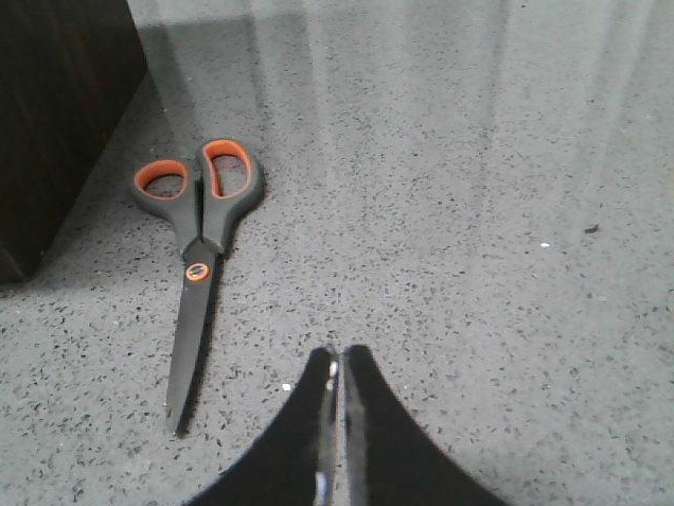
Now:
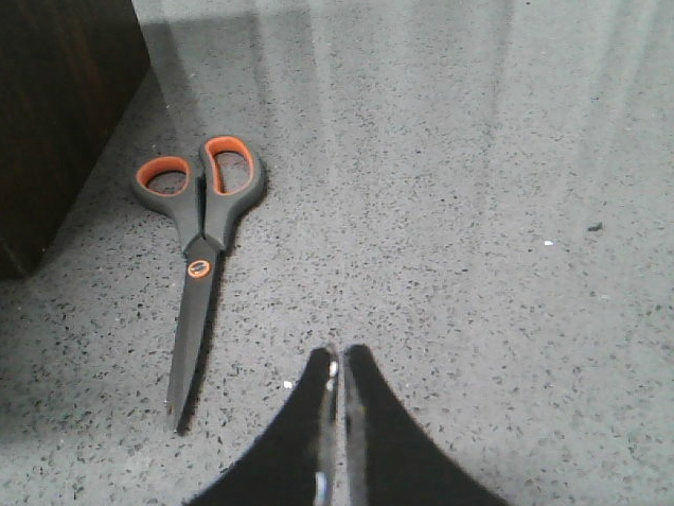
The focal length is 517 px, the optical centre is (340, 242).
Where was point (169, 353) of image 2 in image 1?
[167, 356]
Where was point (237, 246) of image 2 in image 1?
[236, 249]
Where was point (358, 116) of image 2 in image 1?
[355, 119]
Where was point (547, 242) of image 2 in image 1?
[544, 244]
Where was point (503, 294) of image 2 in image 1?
[501, 296]
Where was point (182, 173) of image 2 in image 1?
[180, 176]
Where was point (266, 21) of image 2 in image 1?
[263, 25]
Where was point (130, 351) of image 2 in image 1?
[129, 354]
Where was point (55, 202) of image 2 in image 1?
[53, 205]
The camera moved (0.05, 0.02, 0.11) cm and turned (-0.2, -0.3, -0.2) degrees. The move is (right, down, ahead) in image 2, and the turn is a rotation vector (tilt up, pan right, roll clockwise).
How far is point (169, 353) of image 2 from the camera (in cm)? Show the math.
Same point in image 1: (167, 356)
Lens distortion: small
Corrected for the turn = (167, 356) rotated by (0.2, 0.3, 0.2) degrees = (170, 353)
Disparity in x = 170 - 169 = 1 px, too small to triangulate
Estimated depth ≈ 22.9 cm
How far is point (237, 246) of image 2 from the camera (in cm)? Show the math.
Same point in image 1: (236, 249)
Lens distortion: small
Corrected for the turn = (236, 249) rotated by (0.2, 0.3, 0.2) degrees = (239, 247)
Disparity in x = 239 - 237 = 2 px, too small to triangulate
Estimated depth ≈ 27.7 cm
